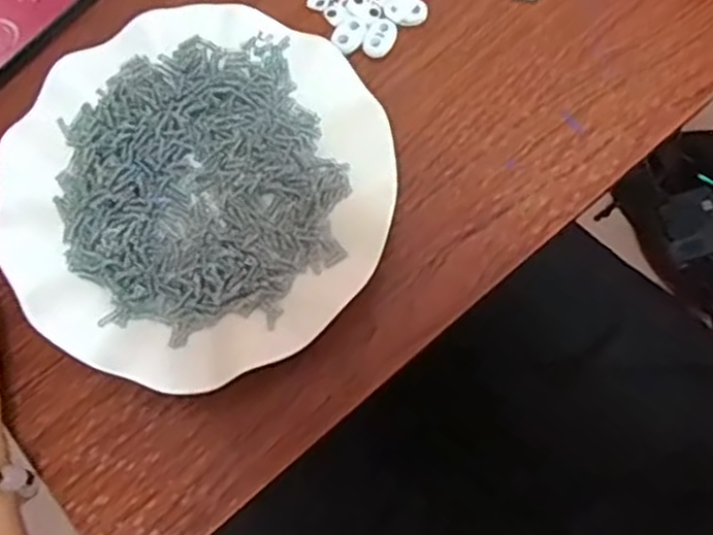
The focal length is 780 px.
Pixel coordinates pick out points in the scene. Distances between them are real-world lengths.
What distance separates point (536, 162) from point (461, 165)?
3.7cm

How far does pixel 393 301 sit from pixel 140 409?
127mm

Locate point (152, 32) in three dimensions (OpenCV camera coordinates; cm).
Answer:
(-10.4, -12.0, 39.2)

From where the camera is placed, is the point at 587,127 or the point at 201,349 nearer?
the point at 201,349

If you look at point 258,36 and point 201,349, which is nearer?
point 201,349

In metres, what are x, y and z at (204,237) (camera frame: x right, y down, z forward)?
(-0.072, -0.014, 0.370)

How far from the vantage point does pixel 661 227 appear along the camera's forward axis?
863 mm

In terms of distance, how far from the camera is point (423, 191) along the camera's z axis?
1.250ft

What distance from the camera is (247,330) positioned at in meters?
0.35

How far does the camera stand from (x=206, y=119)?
15.14 inches

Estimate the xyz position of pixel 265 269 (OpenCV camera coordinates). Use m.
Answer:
(-0.042, 0.001, 0.361)

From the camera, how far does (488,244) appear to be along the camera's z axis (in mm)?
373

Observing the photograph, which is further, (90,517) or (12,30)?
(12,30)

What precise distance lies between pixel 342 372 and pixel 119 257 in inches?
4.60

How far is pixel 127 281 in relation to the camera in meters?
0.36

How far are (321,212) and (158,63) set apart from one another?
0.11 m

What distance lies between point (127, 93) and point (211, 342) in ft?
0.44

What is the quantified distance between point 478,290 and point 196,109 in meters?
0.17

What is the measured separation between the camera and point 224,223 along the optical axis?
372 millimetres

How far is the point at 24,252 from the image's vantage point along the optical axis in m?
0.36

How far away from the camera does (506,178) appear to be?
1.254 feet
